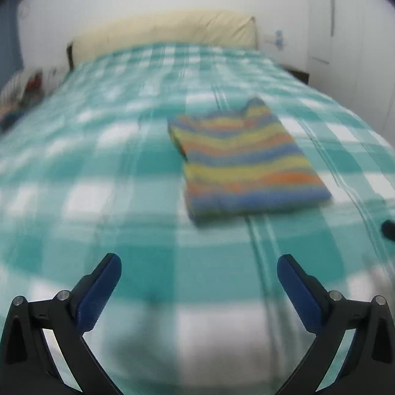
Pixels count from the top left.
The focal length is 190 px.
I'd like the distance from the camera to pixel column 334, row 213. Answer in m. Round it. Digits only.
0.20
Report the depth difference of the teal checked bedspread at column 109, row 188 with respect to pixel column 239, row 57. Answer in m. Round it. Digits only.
-0.80
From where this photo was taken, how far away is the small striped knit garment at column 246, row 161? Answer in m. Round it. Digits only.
0.24
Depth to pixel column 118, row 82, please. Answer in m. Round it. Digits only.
0.82
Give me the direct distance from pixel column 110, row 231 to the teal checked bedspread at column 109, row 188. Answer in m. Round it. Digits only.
0.07
